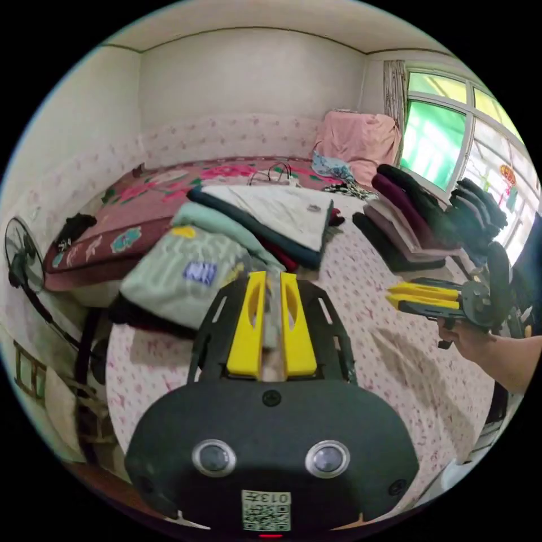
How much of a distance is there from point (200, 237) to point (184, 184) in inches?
38.58

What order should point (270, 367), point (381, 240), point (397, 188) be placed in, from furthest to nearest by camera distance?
point (381, 240)
point (397, 188)
point (270, 367)

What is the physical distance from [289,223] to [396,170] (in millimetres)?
340

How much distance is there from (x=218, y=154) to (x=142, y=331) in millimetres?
1957

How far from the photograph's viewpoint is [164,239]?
19.8cm

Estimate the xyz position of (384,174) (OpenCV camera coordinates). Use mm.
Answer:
(307, -271, 318)

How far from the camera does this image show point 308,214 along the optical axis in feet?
1.037

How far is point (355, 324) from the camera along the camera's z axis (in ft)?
0.821

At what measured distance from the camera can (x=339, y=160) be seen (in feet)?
3.846

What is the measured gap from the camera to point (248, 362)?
0.062 metres

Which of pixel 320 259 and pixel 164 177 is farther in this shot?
pixel 164 177

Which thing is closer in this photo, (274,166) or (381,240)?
(381,240)

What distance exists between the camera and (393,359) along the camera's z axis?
7.96 inches

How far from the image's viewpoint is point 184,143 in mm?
1262

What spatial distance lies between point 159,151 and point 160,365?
7.224ft

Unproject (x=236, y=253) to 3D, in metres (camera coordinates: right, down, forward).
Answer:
(-0.051, -0.029, 0.217)

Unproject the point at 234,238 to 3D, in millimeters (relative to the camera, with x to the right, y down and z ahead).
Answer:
(-62, -56, 244)

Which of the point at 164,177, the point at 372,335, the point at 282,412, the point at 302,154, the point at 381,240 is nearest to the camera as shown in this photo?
the point at 282,412

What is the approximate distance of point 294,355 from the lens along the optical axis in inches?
2.57

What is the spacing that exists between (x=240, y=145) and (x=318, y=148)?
35.65 inches

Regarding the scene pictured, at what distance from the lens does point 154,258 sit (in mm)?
165

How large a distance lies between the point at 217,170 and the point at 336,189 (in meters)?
0.940

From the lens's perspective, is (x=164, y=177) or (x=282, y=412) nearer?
(x=282, y=412)
